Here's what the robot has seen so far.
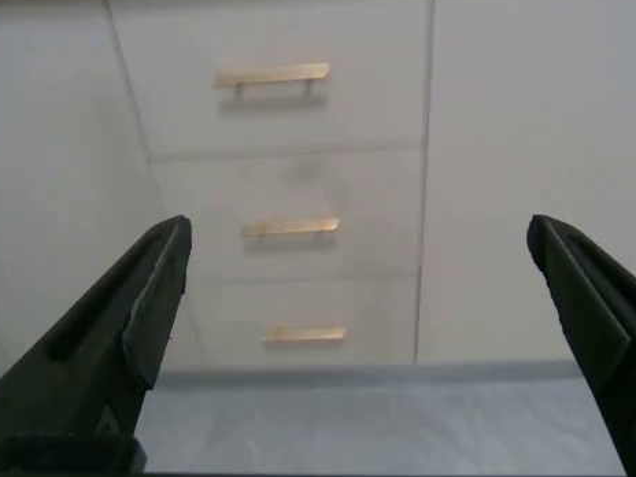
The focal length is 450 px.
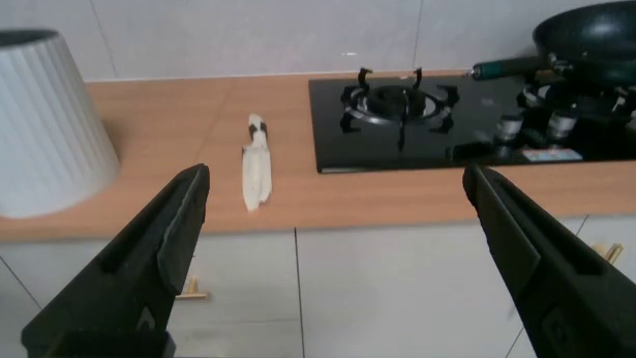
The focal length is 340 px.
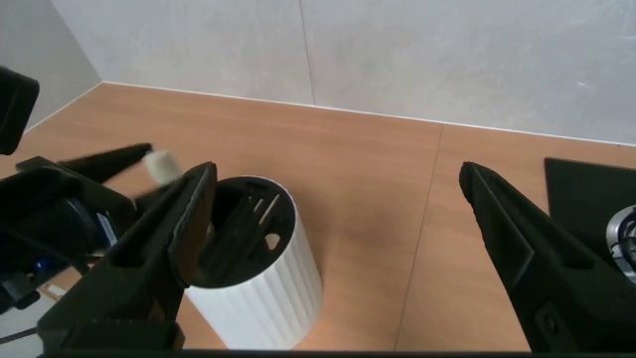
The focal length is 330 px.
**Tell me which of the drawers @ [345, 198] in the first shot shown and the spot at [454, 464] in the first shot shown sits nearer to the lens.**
The drawers @ [345, 198] in the first shot shown.

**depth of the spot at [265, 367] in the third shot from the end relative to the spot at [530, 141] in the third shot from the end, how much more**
28.6 cm.

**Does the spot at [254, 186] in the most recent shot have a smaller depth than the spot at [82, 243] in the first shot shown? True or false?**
True.

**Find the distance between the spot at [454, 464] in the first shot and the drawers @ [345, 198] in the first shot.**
57.6 cm.

